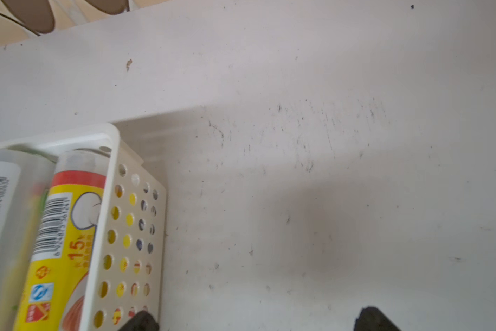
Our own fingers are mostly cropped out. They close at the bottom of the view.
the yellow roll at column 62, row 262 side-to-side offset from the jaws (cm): 11.9 to the left
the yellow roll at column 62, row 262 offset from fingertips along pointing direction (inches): 2.0
